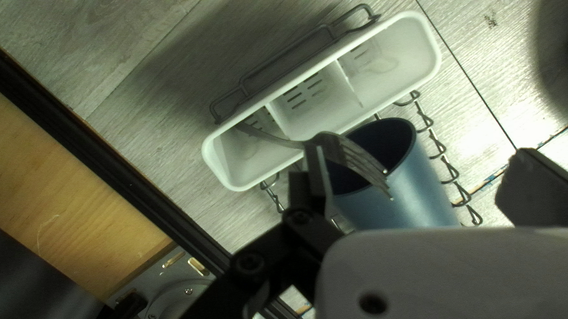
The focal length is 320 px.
The depth at the blue cup near (x=396, y=203) is two hundred twenty-seven millimetres.
Weighing the spot at pixel (x=244, y=133) against the white caddy near (x=435, y=54) for camera distance, the nearer is the white caddy near (x=435, y=54).
Taking depth into account, the white caddy near (x=435, y=54) and the blue cup near (x=396, y=203) are one hundred two millimetres apart.
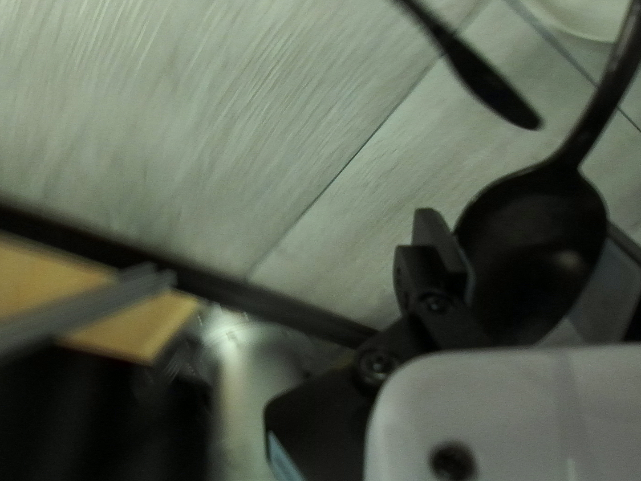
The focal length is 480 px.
The depth at the dark spoon near (x=603, y=100) is one hundred thirty-five millimetres.
Weighing the spot at pixel (x=118, y=107) against the spot at pixel (x=256, y=421) for camera distance, the nearer is the spot at pixel (x=118, y=107).
Taking depth into account, the dark spoon near (x=603, y=100) and the spot at pixel (x=256, y=421) are four hundred two millimetres apart.
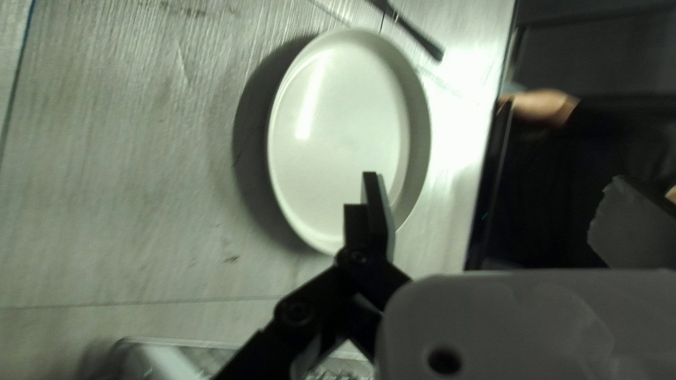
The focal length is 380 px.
The depth at the white plate near (x=338, y=132) is four hundred forty-two millimetres.
Weighing the spot at pixel (x=569, y=325) against the black knife near (x=423, y=39) for camera distance, the nearer is the spot at pixel (x=569, y=325).
Taking depth into account, the spot at pixel (x=370, y=114) and the white plate near (x=338, y=132) are fifty-nine millimetres apart.
